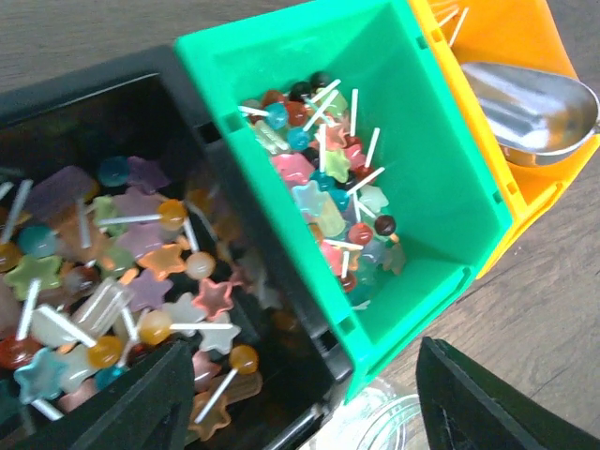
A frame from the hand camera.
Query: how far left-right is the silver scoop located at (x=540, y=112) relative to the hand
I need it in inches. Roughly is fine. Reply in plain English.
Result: To line the gripper up with the silver scoop located at (x=540, y=112), it needs to move 6 inches to the right.
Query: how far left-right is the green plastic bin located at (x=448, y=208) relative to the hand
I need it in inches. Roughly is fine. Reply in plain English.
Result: To line the gripper up with the green plastic bin located at (x=448, y=208), it needs to move 3 inches to the right.
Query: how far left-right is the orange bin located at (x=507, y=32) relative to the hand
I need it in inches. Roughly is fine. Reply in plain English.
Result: To line the gripper up with the orange bin located at (x=507, y=32), it needs to move 6 inches to the right.
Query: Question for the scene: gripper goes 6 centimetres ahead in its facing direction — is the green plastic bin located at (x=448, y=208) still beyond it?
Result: Yes.
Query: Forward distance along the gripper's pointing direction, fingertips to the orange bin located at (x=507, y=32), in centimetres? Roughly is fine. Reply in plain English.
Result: For the fingertips to be even with the orange bin located at (x=507, y=32), the arm must advance 22 centimetres.
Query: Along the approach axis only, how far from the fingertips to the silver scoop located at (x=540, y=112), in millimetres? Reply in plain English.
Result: Along the gripper's pointing direction, the silver scoop located at (x=540, y=112) lies ahead of the fingertips by 160 millimetres.
